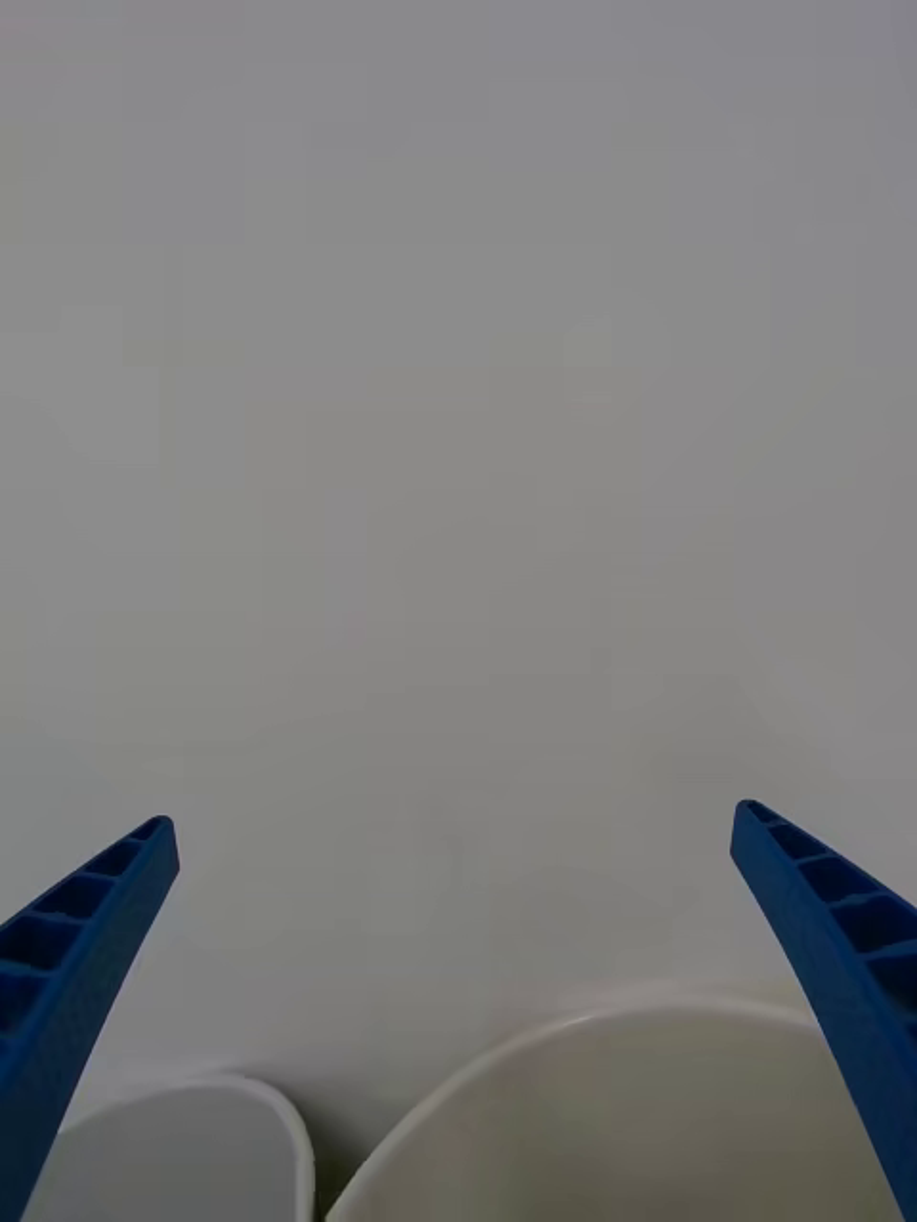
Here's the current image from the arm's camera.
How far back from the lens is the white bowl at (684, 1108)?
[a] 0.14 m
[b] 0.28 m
b
